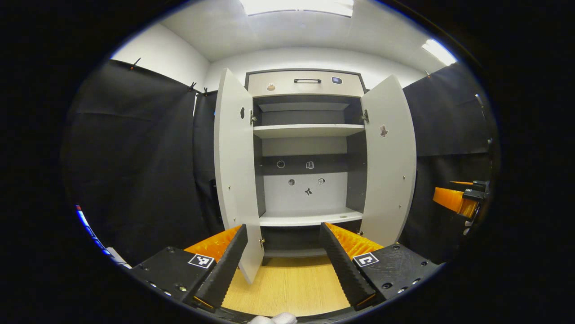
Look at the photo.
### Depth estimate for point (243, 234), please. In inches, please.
5.4

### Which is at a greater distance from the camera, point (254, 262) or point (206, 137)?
point (206, 137)

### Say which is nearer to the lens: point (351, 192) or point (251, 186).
point (251, 186)

